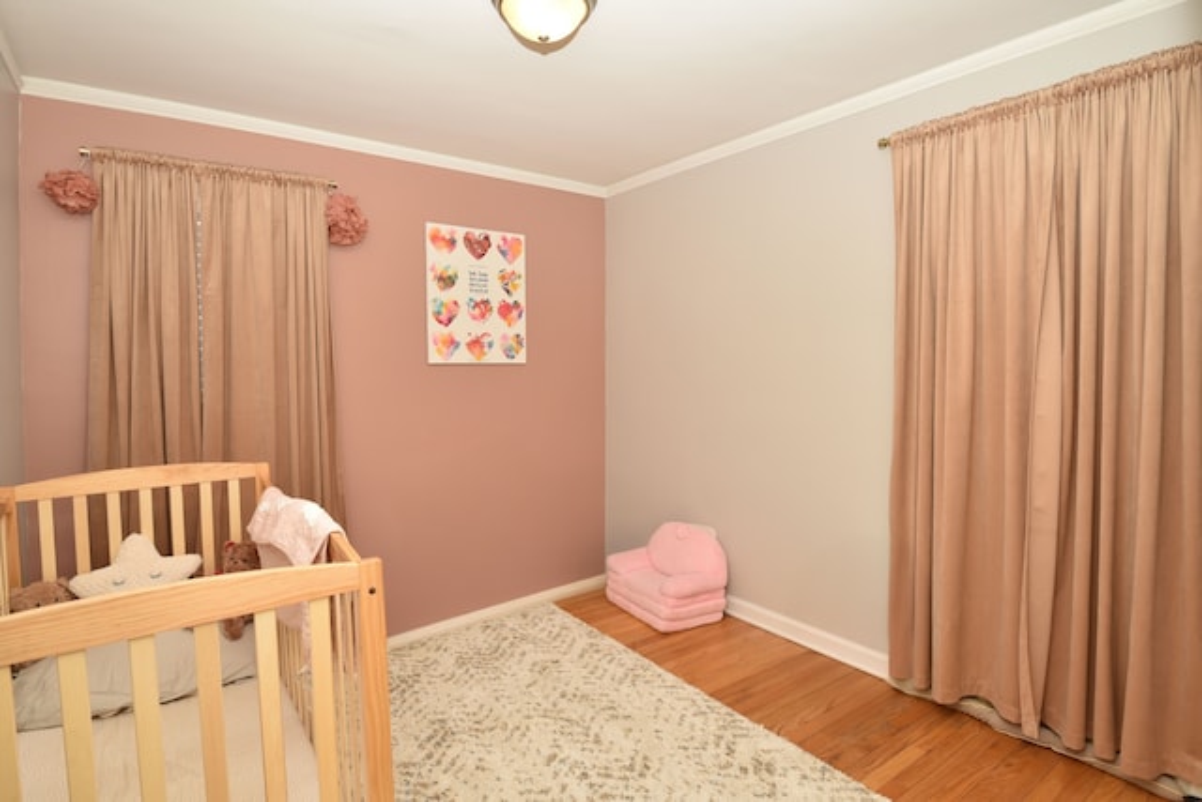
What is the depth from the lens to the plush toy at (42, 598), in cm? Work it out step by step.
Edges: (8, 607), (73, 592)
True span across the view ≈ 18.8 cm
Span in the image = √((73 − 8)² + (607 − 592)²) = 67 px
Focal length ≈ 620 px
Distance from the camera = focal length × true span ÷ span in the image = 620 × 18.8 ÷ 67 = 174.0 cm
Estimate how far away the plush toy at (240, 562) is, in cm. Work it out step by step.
Edges: (241, 541), (241, 637)
True span across the view ≈ 32.0 cm
Span in the image = 637 − 541 = 96 px
Distance from the camera = focal length × true span ÷ span in the image = 620 × 32.0 ÷ 96 = 206.7 cm
